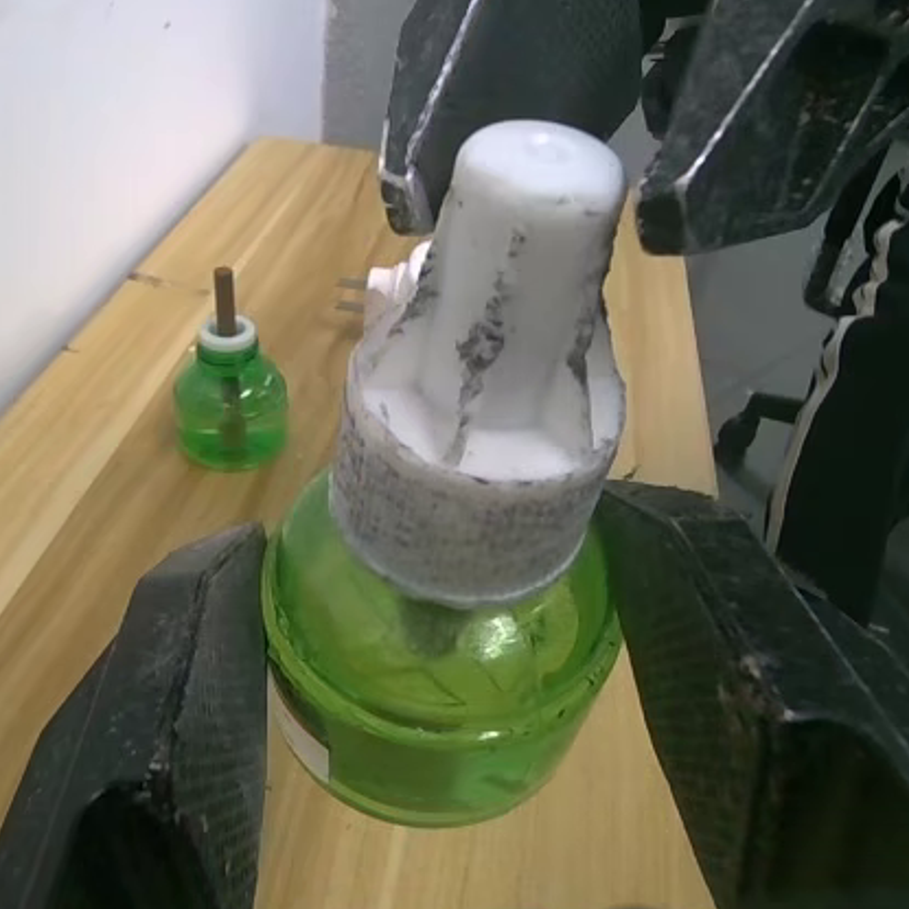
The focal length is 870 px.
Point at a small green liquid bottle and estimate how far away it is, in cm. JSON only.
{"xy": [434, 712], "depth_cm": 8.5}
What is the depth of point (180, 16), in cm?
43.6
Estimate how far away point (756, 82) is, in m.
0.069
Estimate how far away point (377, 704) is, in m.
0.086
